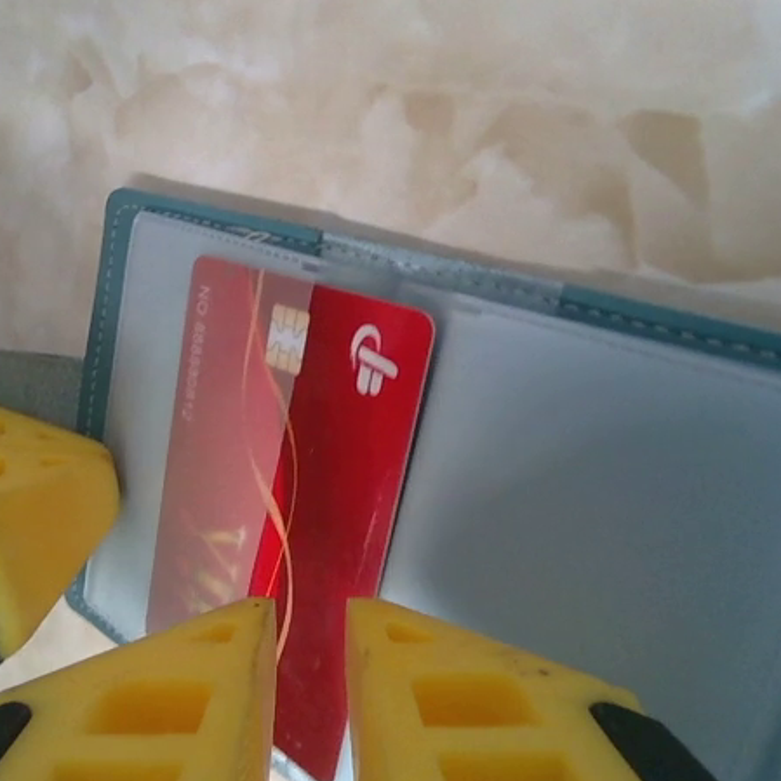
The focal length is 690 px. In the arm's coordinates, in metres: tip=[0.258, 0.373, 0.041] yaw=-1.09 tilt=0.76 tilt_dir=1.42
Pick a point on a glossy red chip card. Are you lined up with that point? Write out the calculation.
Glossy red chip card: at (308, 453)
Spot straight below the gripper: (390, 588)
Error right in the image ≈ -0.016 m
Error up in the image ≈ 0.021 m
Image right, in the arm's axes = (cos(yaw), sin(yaw)) = (cos(-1.09), sin(-1.09)) = (0.462, -0.887)
Image up, in the arm's axes = (-sin(yaw), cos(yaw)) = (0.887, 0.462)
Move = error right × image right + error up × image up = -0.016 × (0.462, -0.887) + 0.021 × (0.887, 0.462) = (0.011, 0.024) m
Target = tip + move = (0.258, 0.373) + (0.011, 0.024) = (0.269, 0.397) m
Distance to move = √(0.011² + 0.024²) = 0.026 m
Lined up (within 0.02 m)? 0.026 ≥ 0.02, so no
